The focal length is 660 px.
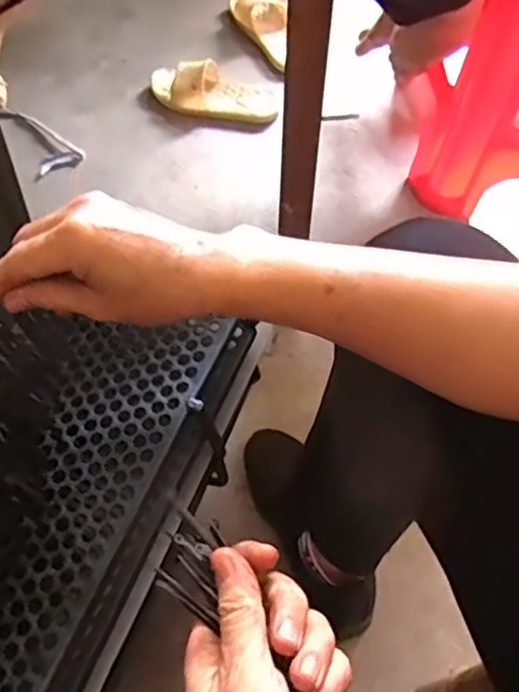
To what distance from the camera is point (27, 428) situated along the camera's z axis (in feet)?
1.303

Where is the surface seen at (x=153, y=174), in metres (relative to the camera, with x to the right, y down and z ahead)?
(-0.176, -0.285, 1.093)

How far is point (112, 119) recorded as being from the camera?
1.144 metres

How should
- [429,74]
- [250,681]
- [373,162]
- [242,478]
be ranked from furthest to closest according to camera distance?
[373,162] → [429,74] → [242,478] → [250,681]

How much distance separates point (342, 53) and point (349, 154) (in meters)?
0.208

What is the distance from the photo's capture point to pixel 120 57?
1.251 meters

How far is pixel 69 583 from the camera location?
345 millimetres

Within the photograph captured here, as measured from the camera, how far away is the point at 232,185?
3.556 feet

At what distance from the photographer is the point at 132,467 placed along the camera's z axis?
0.376m

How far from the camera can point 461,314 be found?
33.2 cm

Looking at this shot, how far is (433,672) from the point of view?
716 millimetres

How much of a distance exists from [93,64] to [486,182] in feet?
2.456

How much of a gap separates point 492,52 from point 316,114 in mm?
437

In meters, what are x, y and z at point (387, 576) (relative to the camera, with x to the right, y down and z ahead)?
(0.149, 0.270, 0.763)

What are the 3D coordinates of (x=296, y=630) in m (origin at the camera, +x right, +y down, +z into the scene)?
(0.016, 0.127, 0.291)

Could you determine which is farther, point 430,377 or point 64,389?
point 64,389

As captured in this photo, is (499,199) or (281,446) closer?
(281,446)

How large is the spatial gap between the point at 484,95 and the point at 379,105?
0.280 meters

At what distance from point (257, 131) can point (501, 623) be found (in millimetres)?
927

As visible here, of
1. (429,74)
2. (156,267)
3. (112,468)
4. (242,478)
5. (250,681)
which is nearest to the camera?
(250,681)

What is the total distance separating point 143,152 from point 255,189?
206 millimetres

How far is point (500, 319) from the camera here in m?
0.328

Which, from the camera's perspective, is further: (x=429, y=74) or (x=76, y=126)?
(x=76, y=126)
